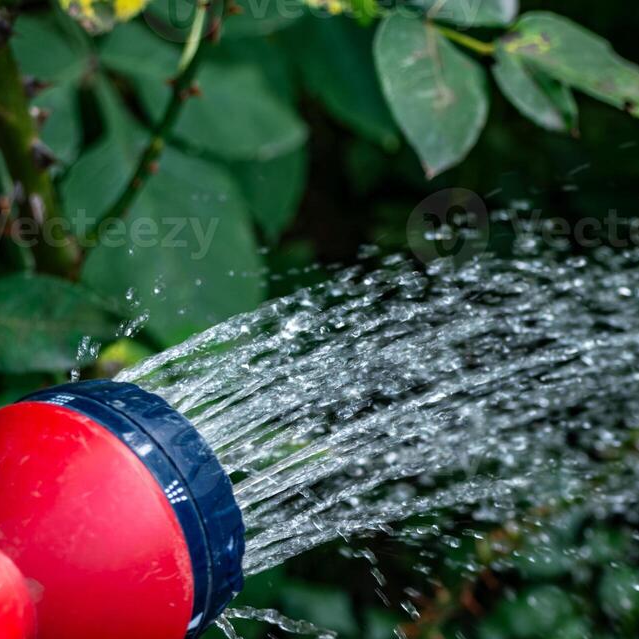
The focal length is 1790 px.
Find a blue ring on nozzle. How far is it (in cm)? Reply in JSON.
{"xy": [176, 484], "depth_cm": 40.6}
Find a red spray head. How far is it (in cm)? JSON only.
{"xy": [100, 525], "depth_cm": 39.7}
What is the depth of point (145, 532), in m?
0.40
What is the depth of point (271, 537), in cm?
47.6
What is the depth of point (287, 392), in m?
0.48
